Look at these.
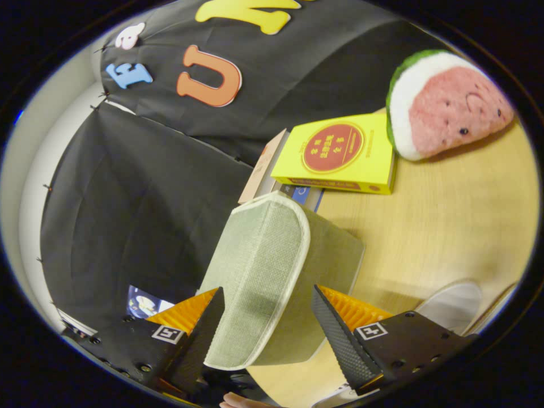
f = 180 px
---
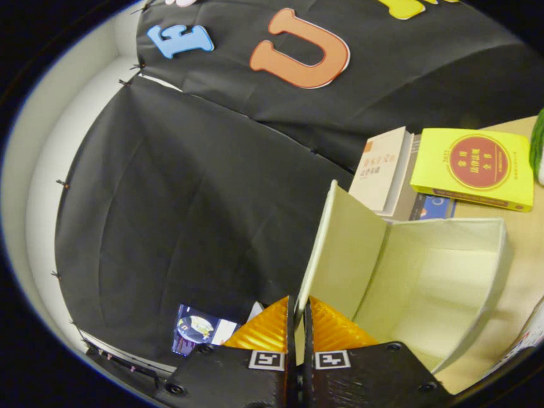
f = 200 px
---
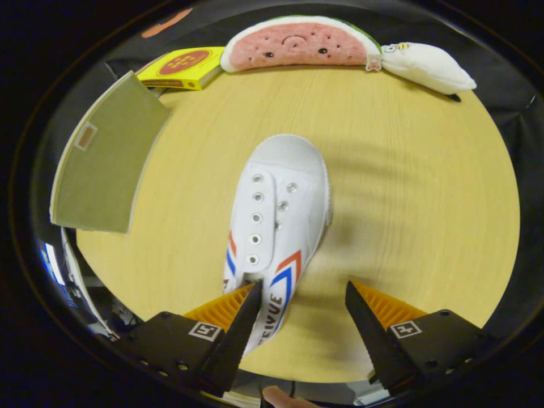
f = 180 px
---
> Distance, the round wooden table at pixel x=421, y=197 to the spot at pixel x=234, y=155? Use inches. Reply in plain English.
Going straight from the round wooden table at pixel x=421, y=197 to the spot at pixel x=234, y=155 covers 9.4 in.
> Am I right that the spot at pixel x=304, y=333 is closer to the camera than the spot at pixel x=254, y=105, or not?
Yes.
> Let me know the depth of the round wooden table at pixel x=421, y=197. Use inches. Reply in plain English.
Measured from the camera, the round wooden table at pixel x=421, y=197 is 6.4 in away.
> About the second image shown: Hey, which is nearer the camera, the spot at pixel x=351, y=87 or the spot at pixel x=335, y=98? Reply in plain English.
Weighing the spot at pixel x=351, y=87 against the spot at pixel x=335, y=98 for camera distance, the nearer is the spot at pixel x=351, y=87.
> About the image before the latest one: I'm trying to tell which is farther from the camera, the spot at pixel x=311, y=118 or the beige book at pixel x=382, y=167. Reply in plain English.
Seen from the camera, of the spot at pixel x=311, y=118 and the beige book at pixel x=382, y=167 the further one is the spot at pixel x=311, y=118.
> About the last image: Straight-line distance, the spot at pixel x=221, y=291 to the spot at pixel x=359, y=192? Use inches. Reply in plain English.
The Euclidean distance from the spot at pixel x=221, y=291 to the spot at pixel x=359, y=192 measures 8.1 in.
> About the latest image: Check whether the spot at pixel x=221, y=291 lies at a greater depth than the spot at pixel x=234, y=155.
No.
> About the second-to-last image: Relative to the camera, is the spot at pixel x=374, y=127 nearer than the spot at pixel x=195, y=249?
Yes.
